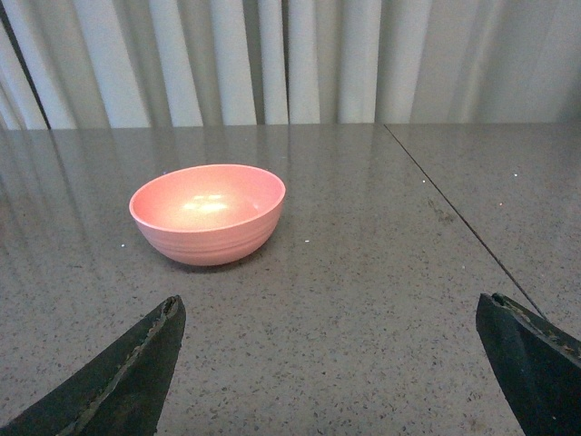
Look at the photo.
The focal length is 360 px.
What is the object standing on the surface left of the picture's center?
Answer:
It is a pink bowl.
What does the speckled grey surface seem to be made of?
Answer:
It looks like stone or concrete.
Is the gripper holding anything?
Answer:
No, the gripper's jaws are open and not holding anything.
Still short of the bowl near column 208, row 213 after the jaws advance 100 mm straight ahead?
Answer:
yes
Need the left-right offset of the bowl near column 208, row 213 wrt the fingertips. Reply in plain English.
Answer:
About 98 mm to the left, I think.
